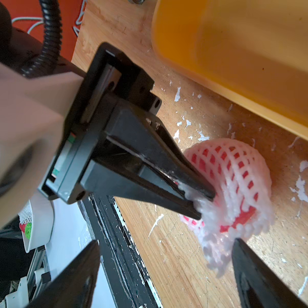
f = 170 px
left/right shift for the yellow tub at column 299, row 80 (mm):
right 117
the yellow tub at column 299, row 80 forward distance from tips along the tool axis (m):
0.101
